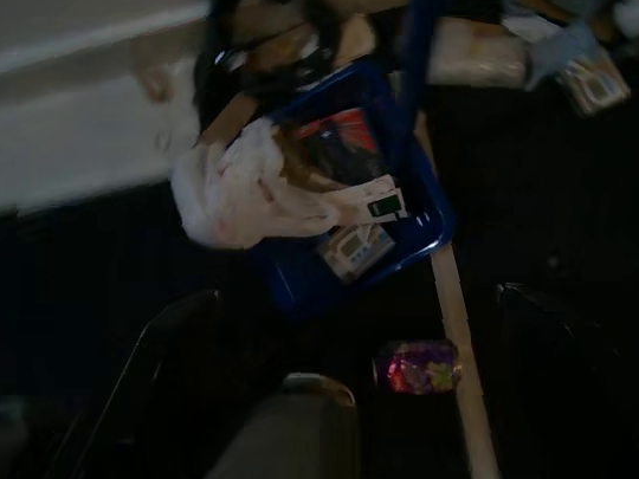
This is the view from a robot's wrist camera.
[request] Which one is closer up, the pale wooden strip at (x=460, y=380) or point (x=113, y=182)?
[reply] The pale wooden strip at (x=460, y=380)
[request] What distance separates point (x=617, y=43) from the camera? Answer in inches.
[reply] Approx. 23.8 inches
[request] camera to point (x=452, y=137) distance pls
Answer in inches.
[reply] Approx. 25.4 inches
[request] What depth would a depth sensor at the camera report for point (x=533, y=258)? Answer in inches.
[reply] Approx. 24.2 inches
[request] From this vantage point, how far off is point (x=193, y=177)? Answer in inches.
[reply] Approx. 24.4 inches
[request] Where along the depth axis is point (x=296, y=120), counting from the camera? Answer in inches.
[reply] Approx. 24.4 inches
